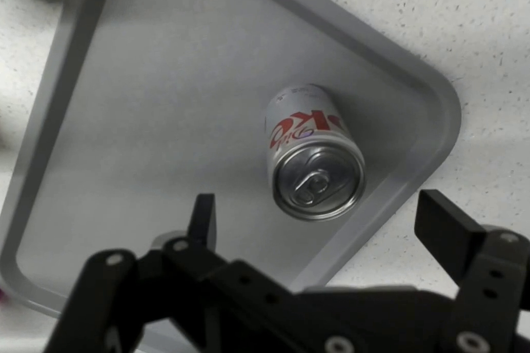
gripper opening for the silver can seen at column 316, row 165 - 0.052 meters
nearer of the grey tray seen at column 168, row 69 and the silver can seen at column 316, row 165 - the silver can
